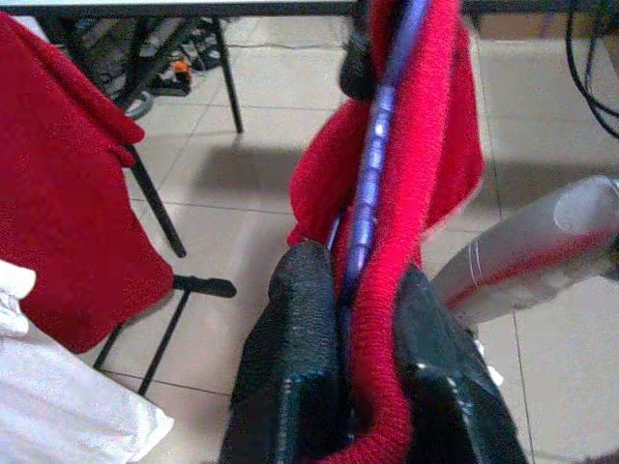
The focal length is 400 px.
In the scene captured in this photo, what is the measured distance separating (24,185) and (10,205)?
0.04 meters

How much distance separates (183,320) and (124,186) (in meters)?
0.45

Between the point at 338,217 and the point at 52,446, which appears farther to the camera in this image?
the point at 52,446

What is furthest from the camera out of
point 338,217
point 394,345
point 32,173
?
point 32,173

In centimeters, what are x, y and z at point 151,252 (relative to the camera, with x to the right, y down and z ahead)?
(-34.5, 3.9, 83.6)

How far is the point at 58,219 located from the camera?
650 millimetres

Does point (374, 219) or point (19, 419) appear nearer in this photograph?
point (374, 219)

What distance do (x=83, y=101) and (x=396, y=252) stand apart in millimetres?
652

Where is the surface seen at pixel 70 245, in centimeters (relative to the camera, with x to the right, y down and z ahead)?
(-42.9, 1.9, 68.9)

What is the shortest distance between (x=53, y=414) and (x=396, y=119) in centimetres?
78.3

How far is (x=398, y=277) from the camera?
0.07 metres

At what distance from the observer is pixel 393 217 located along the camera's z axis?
0.07 meters

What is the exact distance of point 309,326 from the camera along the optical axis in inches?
2.41

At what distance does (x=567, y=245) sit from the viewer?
35.3cm

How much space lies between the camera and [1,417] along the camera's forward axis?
0.57 m

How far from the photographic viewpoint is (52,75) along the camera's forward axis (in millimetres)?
536

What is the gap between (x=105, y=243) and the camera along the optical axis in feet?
2.39
